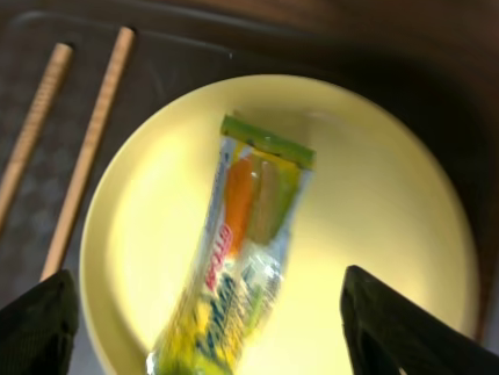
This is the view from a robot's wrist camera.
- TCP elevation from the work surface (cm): 10.6
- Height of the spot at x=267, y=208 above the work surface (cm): 1.8
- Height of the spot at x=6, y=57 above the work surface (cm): 0.0
